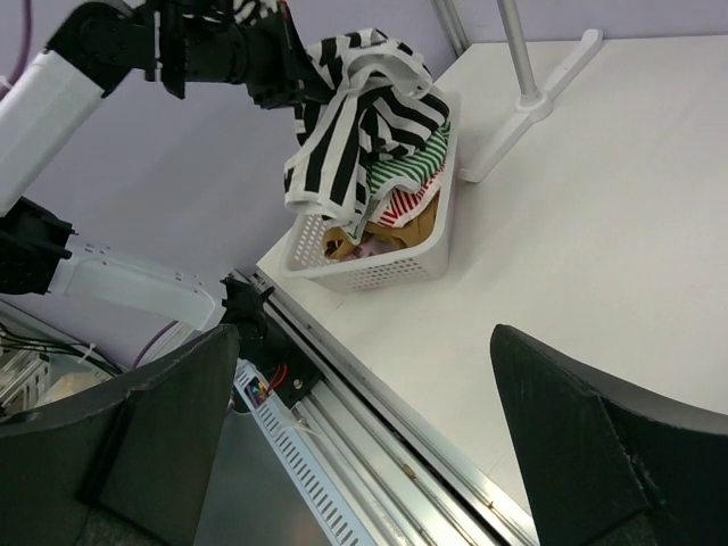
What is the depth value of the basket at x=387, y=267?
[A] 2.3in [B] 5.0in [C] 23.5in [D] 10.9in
[C] 23.5in
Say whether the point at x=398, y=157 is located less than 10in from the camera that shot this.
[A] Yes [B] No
[B] No
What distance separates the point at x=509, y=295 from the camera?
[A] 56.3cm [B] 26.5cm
[A] 56.3cm
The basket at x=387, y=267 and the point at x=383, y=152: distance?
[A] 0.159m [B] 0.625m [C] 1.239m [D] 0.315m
[A] 0.159m
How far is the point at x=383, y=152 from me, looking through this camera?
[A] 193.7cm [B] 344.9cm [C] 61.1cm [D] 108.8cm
[C] 61.1cm
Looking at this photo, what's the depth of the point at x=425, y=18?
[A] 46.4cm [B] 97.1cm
[B] 97.1cm
